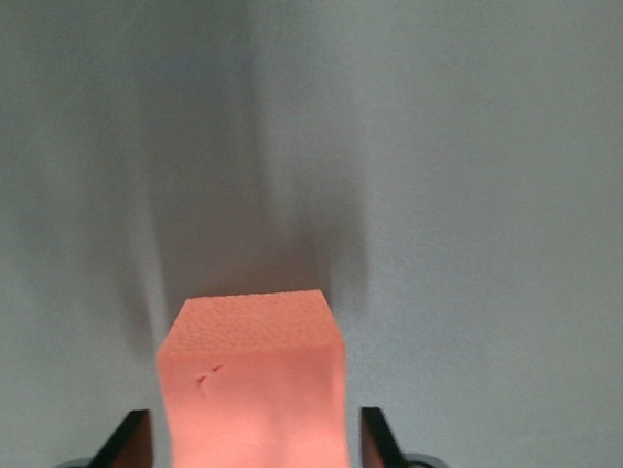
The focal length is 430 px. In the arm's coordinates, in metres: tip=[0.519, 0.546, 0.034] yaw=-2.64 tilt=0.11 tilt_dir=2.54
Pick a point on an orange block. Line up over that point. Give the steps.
Orange block: at (254, 410)
Spot straight below the gripper: (255, 422)
Error right in the picture ≈ 0.000 m
Error up in the picture ≈ 0.019 m
Picture right, in the arm's axes = (cos(yaw), sin(yaw)) = (cos(-2.64), sin(-2.64)) = (-0.877, -0.481)
Picture up, in the arm's axes = (-sin(yaw), cos(yaw)) = (0.481, -0.877)
Move = error right × picture right + error up × picture up = 0.000 × (-0.877, -0.481) + 0.019 × (0.481, -0.877) = (0.009, -0.017) m
Target = tip + move = (0.519, 0.546) + (0.009, -0.017) = (0.528, 0.529) m
Distance to move = √(0.009² + (-0.017)²) = 0.019 m
Lined up before the move (within 0.02 m)? 0.019 < 0.02, so yes
